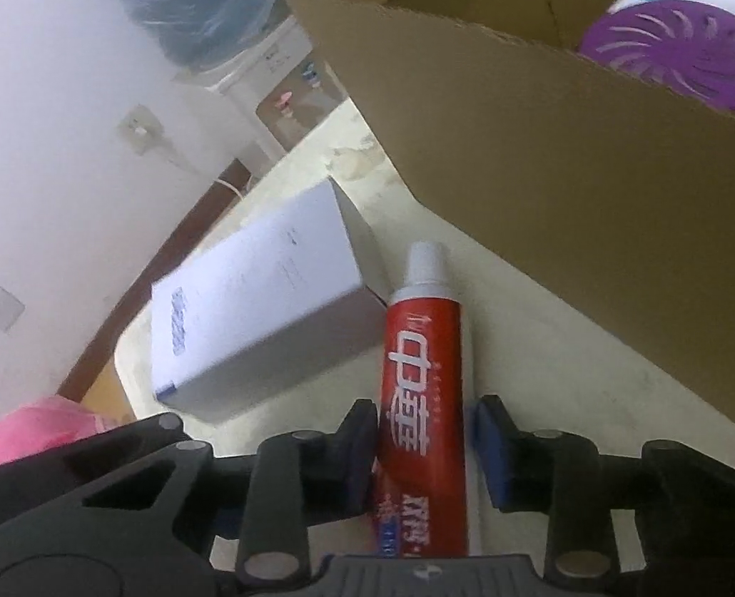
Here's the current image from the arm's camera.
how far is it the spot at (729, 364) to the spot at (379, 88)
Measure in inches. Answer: 4.8
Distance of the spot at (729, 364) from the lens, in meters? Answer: 0.098
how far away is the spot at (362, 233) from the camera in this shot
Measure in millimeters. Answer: 193
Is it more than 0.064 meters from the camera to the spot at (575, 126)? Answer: Yes.
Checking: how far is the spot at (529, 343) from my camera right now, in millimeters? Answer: 162
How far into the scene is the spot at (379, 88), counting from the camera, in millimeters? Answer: 146
